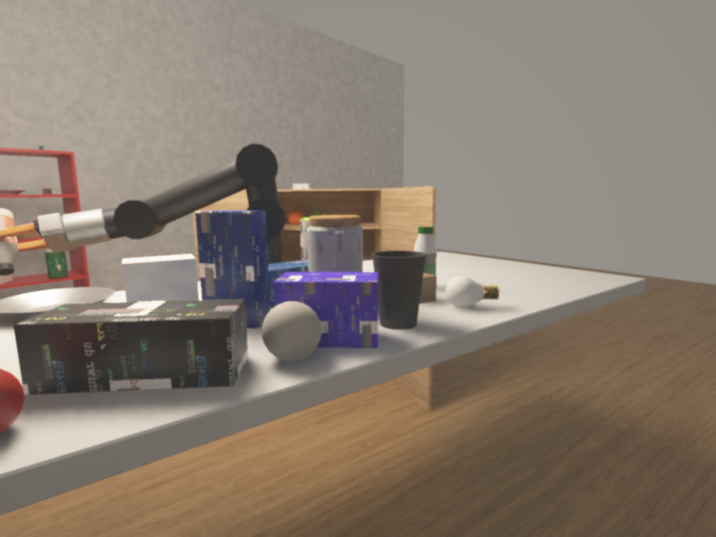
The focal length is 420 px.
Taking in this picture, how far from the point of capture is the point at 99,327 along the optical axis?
39.3 centimetres

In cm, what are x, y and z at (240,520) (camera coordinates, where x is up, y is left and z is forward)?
(-63.6, 29.7, 105.9)

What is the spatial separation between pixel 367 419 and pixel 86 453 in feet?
4.30

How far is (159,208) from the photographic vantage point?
90.2 cm

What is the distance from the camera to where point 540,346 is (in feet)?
7.36

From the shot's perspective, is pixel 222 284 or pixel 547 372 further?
pixel 547 372

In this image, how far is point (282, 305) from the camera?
46.4cm

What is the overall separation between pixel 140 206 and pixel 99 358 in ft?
1.93

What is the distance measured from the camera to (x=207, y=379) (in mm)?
410

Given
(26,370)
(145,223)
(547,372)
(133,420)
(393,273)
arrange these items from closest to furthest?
(133,420), (26,370), (393,273), (145,223), (547,372)

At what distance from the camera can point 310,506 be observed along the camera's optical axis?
1.10 metres

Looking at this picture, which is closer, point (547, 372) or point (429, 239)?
point (429, 239)

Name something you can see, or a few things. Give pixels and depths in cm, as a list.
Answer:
- plate (50, 301): 73.0 cm
- ball (291, 331): 44.3 cm
- box (132, 346): 39.9 cm
- bulb (469, 292): 66.6 cm

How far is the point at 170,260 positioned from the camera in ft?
2.11

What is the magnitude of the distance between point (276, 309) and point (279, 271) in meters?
0.25

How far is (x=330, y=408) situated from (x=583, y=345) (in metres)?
1.48

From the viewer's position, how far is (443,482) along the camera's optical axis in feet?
3.90

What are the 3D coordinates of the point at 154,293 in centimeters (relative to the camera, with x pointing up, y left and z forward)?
(-3.8, 31.1, 64.0)
